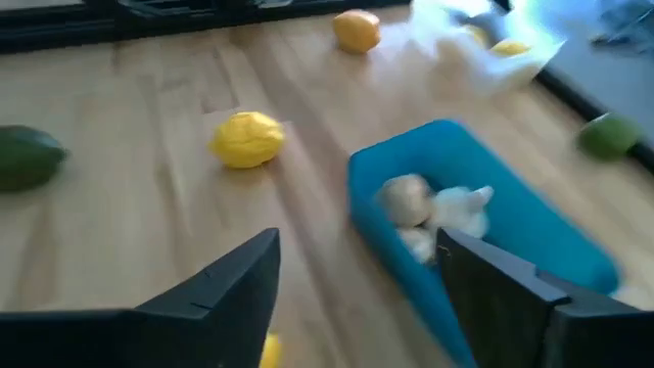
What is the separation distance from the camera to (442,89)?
1.462 ft

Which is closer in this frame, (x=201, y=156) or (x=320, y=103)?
(x=201, y=156)

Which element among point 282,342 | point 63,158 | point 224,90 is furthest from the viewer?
point 224,90

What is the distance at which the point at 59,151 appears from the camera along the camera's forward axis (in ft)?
0.97

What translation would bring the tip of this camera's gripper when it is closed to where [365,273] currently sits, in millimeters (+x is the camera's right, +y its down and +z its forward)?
(16, 56, 170)

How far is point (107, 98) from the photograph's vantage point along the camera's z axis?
375mm

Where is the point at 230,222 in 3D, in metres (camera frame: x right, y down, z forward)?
(-0.092, 0.034, 0.295)

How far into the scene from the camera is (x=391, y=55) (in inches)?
19.07

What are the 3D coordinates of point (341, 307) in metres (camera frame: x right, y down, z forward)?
(0.006, 0.097, 0.260)

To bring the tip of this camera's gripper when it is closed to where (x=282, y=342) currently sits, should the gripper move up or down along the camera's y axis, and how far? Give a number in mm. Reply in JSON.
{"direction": "down", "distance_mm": 97}

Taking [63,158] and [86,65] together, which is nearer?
[63,158]

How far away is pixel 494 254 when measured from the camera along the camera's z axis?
0.08 metres

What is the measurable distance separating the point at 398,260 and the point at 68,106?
1.266ft

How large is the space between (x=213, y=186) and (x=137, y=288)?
10.7cm

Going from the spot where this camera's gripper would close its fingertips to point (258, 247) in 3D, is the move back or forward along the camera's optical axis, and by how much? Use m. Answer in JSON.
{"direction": "back", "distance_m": 0.023}

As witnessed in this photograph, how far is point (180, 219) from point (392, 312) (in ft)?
0.65

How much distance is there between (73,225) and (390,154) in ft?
0.92

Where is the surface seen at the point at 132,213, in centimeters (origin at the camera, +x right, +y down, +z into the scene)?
(-17.8, 2.6, 29.1)

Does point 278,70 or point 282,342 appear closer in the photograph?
point 282,342

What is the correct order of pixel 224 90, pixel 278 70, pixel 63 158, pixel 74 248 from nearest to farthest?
pixel 74 248 → pixel 63 158 → pixel 224 90 → pixel 278 70

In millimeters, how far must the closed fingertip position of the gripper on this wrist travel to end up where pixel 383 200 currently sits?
173

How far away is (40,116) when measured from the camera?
34.9 cm

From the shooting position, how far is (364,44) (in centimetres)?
46.0

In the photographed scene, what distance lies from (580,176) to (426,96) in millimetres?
200

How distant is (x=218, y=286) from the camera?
6.5cm

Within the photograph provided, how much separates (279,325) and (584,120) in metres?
0.45

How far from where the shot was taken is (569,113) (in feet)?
1.44
